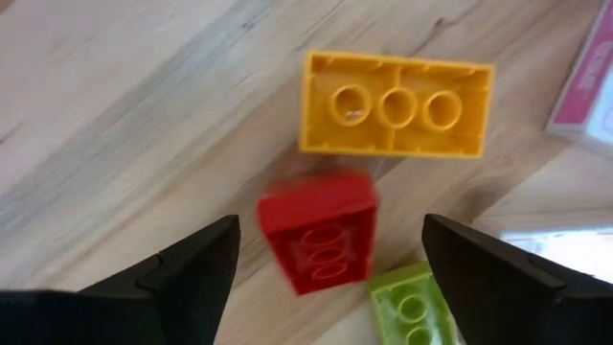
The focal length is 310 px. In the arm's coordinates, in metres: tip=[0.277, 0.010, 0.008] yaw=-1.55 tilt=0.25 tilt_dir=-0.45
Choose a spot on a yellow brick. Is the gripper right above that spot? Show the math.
Yellow brick: at (397, 103)
Where the gripper would land: (337, 229)
Gap right in the picture ≈ 0.019 m
Gap up in the picture ≈ 0.044 m
Picture right, in the arm's axes = (cos(yaw), sin(yaw)) = (cos(-1.55), sin(-1.55)) = (0.021, -1.000)
Picture up, in the arm's axes = (-sin(yaw), cos(yaw)) = (1.000, 0.021)
Move = gap right × picture right + gap up × picture up = 0.019 × (0.021, -1.000) + 0.044 × (1.000, 0.021) = (0.044, -0.018) m
New position = tip + move = (0.277, 0.010) + (0.044, -0.018) = (0.321, -0.008) m
Distance to move = √(0.044² + (-0.018)²) = 0.048 m
Lined up (within 0.02 m)? 0.048 ≥ 0.02, so no
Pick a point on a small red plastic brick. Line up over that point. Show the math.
Small red plastic brick: at (319, 233)
Where the gripper would land: (337, 229)
Gap right in the picture ≈ -0.009 m
Gap up in the picture ≈ 0.003 m
Picture right, in the arm's axes = (cos(yaw), sin(yaw)) = (cos(-1.55), sin(-1.55)) = (0.021, -1.000)
Picture up, in the arm's axes = (-sin(yaw), cos(yaw)) = (1.000, 0.021)
Move = gap right × picture right + gap up × picture up = -0.009 × (0.021, -1.000) + 0.003 × (1.000, 0.021) = (0.003, 0.009) m
New position = tip + move = (0.277, 0.010) + (0.003, 0.009) = (0.280, 0.019) m
Distance to move = √(0.003² + 0.009²) = 0.009 m
Lined up already (within 0.02 m)? 0.009 < 0.02, so yes
